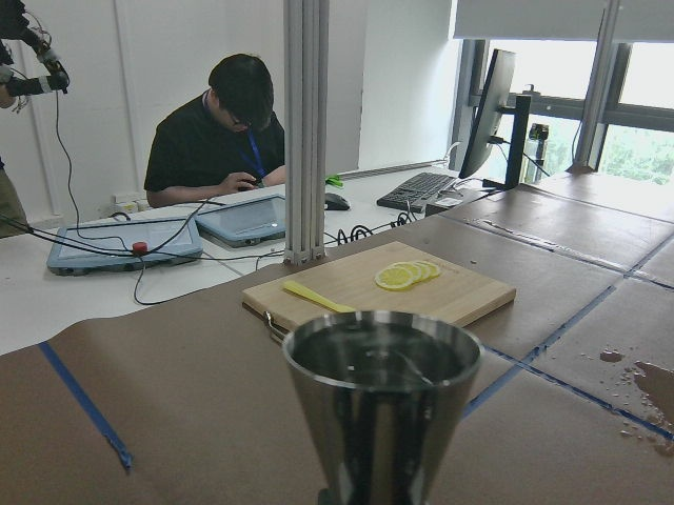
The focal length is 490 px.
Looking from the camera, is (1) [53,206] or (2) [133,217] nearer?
(2) [133,217]

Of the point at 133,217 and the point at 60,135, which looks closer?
the point at 133,217

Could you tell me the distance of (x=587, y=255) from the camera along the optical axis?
0.916m

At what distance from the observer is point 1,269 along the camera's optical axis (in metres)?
0.969

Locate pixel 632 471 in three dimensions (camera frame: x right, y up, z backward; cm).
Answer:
(26.4, -19.5, -43.7)

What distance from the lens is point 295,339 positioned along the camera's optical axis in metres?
0.236

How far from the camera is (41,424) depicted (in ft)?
1.499

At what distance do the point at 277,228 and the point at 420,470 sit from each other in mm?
982

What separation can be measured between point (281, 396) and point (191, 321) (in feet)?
0.624

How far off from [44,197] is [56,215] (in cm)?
9.9

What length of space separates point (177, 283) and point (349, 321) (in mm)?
762

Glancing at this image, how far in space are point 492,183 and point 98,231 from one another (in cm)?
123.8

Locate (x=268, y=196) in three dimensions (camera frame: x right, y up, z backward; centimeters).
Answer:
(-20.0, 17.1, -141.1)

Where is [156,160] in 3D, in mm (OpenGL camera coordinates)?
(-628, 329, -1697)

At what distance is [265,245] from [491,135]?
0.743 m

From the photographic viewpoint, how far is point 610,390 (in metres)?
0.543

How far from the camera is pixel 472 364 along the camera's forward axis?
224mm

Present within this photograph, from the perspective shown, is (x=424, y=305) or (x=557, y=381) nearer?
(x=557, y=381)

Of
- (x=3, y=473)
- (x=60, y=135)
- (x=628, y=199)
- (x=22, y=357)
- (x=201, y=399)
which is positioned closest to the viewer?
(x=3, y=473)

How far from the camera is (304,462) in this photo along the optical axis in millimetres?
431

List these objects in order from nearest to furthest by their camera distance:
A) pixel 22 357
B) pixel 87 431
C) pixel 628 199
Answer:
1. pixel 87 431
2. pixel 22 357
3. pixel 628 199

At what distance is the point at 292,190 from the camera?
2.453 feet

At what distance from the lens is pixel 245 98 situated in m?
1.601
